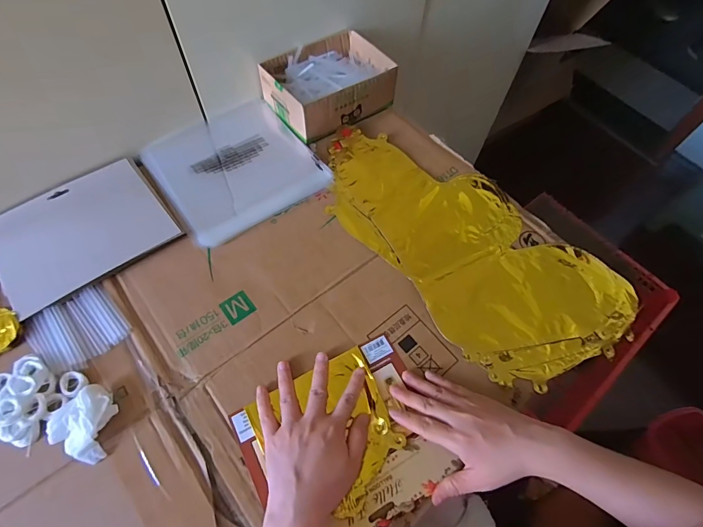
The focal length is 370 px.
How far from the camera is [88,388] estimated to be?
38.5 centimetres

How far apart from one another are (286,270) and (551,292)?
1.129 ft

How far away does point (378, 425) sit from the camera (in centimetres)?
39.1

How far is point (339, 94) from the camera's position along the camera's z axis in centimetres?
56.2

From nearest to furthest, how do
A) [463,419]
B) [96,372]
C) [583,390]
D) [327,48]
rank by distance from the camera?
1. [463,419]
2. [96,372]
3. [327,48]
4. [583,390]

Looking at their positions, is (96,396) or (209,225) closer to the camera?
(96,396)

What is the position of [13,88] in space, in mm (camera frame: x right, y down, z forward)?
(-440, -228, 497)

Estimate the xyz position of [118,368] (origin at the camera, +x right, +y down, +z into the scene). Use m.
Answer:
(-0.253, 0.114, 0.411)

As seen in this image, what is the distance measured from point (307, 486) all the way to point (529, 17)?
1301 millimetres

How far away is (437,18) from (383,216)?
1111mm

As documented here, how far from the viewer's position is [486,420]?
0.364 metres

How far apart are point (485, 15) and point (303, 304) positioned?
1207 mm

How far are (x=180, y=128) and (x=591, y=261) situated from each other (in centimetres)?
66.3

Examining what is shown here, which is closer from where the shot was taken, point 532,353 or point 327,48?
point 532,353

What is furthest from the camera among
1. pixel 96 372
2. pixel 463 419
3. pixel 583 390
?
pixel 583 390

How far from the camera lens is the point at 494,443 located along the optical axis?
347mm

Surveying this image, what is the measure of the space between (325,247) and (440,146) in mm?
269

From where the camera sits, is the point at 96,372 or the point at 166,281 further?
the point at 166,281

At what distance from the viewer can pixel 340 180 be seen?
561mm

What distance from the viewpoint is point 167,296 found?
0.454 m

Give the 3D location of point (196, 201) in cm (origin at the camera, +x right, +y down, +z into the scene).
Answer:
(-21.4, -8.5, 52.1)

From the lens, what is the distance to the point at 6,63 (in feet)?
1.588

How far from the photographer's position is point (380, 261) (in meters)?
0.490
